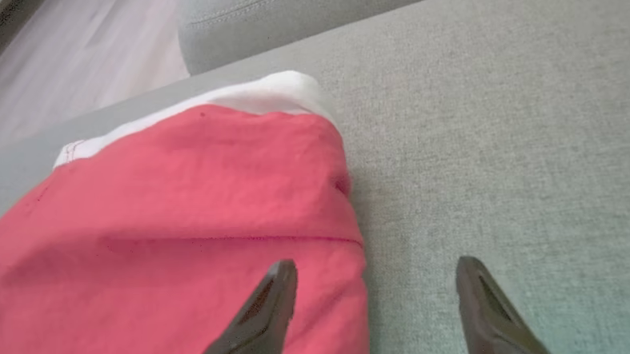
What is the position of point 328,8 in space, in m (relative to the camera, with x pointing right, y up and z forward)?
(0.017, 0.185, 0.470)

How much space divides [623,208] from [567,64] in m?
0.085

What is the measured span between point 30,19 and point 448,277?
115.15 inches

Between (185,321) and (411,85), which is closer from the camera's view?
(185,321)

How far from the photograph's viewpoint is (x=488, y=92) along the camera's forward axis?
0.188 metres

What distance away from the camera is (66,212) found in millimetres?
155

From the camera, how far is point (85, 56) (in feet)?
5.617

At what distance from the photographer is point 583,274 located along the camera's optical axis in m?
0.118

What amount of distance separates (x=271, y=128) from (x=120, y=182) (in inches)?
2.32

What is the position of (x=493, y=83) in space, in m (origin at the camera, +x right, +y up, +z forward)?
(0.087, 0.046, 0.191)

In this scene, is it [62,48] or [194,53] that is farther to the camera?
[62,48]

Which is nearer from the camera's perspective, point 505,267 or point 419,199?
point 505,267

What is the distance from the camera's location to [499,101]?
181 mm

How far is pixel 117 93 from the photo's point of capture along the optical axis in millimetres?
1370

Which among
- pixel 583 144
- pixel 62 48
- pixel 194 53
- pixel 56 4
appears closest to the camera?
pixel 583 144

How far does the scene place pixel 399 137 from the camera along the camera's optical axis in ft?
0.627

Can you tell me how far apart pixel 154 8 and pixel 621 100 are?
180.6 cm

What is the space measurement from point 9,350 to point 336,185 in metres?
0.129

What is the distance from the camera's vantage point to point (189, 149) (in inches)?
6.05

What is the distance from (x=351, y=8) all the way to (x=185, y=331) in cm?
41.5

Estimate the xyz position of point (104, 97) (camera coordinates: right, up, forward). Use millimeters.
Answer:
(-661, 243, 1394)

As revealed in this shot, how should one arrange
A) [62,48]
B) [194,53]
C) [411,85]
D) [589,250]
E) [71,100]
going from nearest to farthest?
[589,250] → [411,85] → [194,53] → [71,100] → [62,48]

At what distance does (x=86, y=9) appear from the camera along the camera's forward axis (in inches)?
82.34
